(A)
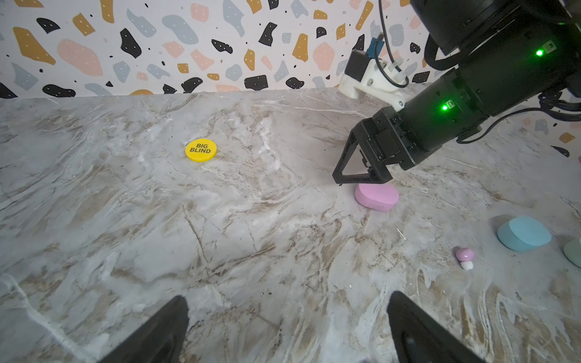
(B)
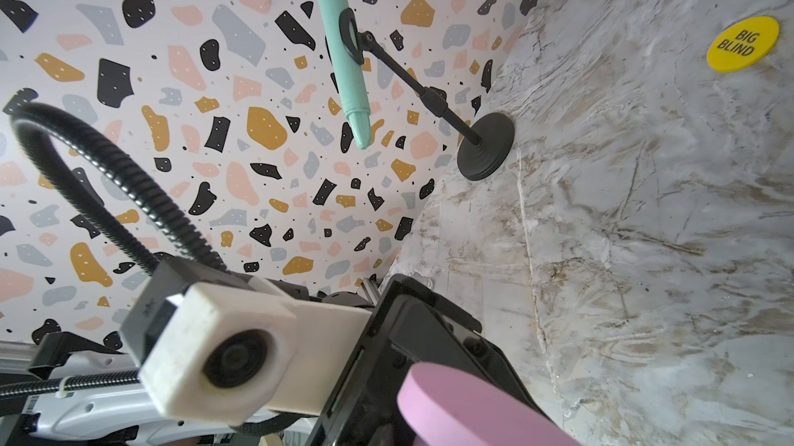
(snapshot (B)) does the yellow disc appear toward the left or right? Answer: right
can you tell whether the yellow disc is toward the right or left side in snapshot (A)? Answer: left
